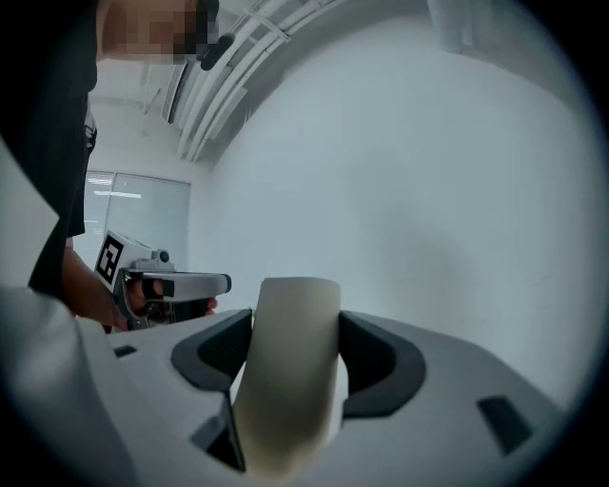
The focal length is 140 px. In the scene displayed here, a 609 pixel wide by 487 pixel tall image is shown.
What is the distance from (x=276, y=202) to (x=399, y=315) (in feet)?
2.508

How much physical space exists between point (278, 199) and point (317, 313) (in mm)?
747

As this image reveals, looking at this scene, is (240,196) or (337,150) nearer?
(337,150)

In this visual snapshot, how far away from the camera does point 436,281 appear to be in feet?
1.088

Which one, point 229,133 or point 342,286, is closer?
point 342,286

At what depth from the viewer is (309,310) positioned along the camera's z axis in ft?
0.311

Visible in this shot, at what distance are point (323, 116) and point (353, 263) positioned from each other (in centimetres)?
70.9

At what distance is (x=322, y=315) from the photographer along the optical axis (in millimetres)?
96

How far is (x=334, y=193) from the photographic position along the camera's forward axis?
1.825 ft

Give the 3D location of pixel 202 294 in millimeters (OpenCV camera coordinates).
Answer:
(-109, 56, 131)

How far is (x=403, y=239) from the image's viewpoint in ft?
1.309

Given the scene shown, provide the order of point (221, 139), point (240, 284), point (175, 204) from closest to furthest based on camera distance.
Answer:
point (240, 284)
point (175, 204)
point (221, 139)

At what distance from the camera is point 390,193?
0.420 meters

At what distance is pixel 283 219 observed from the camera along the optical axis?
2.428ft

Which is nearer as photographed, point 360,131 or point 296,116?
point 360,131

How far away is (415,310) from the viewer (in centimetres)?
36.7

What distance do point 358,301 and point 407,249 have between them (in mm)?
252

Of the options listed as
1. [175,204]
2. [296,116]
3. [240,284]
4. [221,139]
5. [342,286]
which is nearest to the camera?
[342,286]

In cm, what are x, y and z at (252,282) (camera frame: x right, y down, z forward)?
(-34.9, 27.4, 92.7)

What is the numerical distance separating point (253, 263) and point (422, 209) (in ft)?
3.014

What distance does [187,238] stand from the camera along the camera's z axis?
1472mm

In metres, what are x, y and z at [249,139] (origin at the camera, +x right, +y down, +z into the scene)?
(-0.461, -0.878, 1.026)

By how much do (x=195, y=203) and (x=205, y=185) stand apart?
11.61 inches
